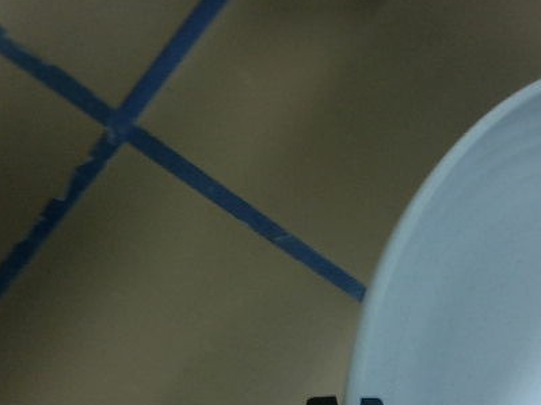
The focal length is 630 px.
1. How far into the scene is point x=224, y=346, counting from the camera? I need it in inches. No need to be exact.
14 in
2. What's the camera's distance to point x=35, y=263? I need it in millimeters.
311 mm
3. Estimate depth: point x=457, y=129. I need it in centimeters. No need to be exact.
35 cm
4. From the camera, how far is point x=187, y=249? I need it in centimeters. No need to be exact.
33 cm
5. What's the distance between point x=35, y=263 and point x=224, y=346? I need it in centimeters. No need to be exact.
11 cm
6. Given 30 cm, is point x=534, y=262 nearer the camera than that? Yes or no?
yes
